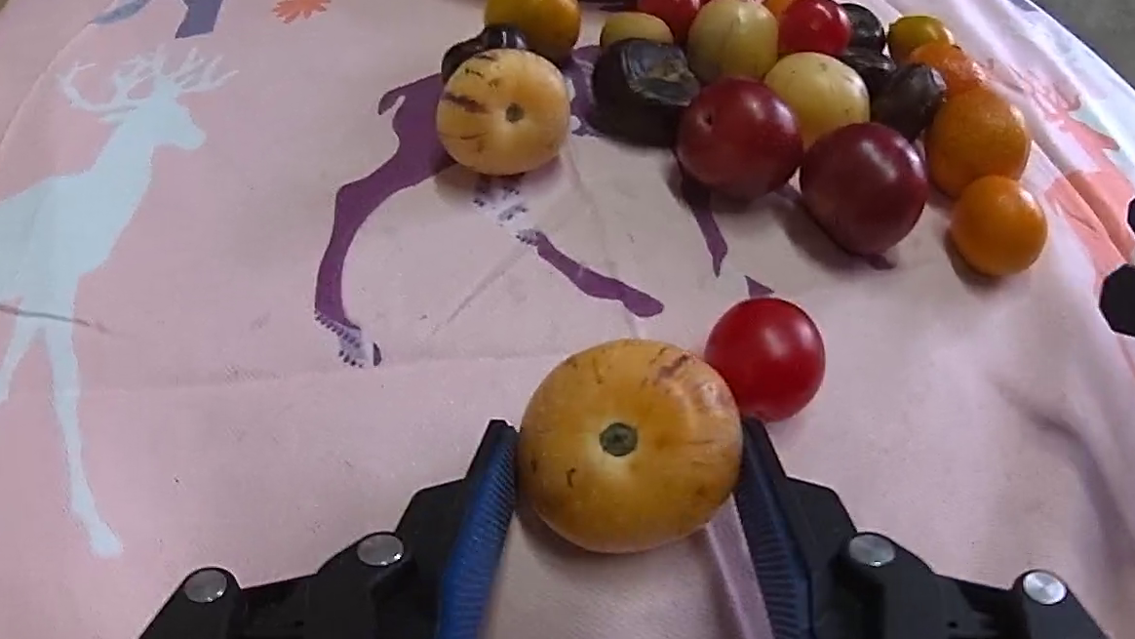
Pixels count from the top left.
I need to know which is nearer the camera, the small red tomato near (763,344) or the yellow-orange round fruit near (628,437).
The yellow-orange round fruit.
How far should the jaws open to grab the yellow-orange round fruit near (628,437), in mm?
~42 mm.
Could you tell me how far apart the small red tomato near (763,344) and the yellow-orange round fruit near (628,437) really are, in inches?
~1.7 in.
